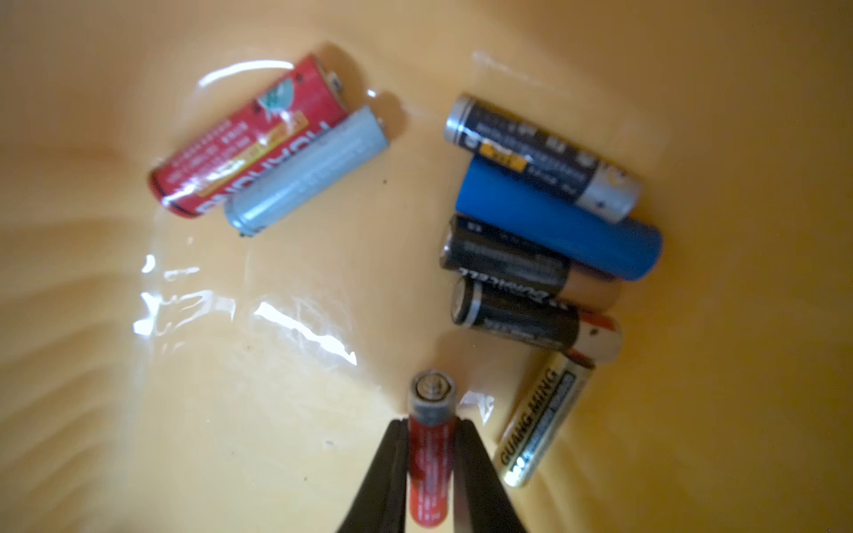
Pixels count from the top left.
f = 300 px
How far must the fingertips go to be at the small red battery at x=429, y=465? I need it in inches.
0.3 in.
